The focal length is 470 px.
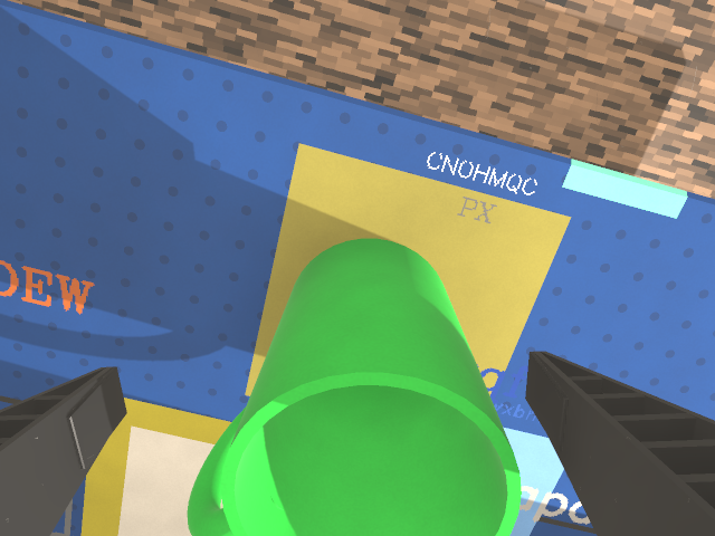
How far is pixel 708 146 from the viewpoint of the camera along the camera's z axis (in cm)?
77.9

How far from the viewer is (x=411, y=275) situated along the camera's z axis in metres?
0.153

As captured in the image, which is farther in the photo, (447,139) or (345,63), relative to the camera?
(345,63)

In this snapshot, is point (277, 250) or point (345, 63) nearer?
point (277, 250)

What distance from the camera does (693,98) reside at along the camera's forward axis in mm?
754

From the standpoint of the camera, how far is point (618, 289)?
0.189 meters

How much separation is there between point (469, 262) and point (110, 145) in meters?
0.144

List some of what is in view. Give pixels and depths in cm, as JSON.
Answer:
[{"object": "mug", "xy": [363, 431], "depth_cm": 17.1}]

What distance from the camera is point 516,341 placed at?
198 mm

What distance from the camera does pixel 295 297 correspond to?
15.6 cm

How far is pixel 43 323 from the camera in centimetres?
19.9

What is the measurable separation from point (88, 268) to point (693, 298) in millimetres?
246

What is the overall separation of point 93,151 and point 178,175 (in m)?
0.032

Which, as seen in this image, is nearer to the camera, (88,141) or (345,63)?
(88,141)

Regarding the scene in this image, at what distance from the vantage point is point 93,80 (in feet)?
0.545

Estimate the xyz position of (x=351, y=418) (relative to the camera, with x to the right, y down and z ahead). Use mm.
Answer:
(-2, 57, 177)

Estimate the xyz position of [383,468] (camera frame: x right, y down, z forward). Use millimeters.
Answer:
(9, 66, 153)

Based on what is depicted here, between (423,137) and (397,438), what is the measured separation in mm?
108
